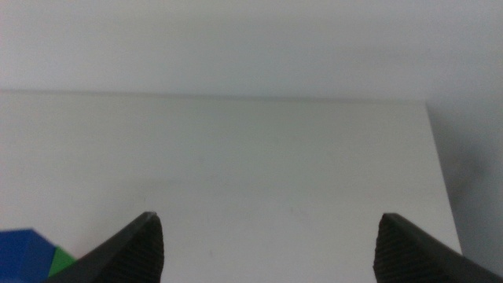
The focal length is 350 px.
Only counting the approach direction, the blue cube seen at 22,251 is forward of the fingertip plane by 210 millimetres.
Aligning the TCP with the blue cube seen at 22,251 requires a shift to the left.
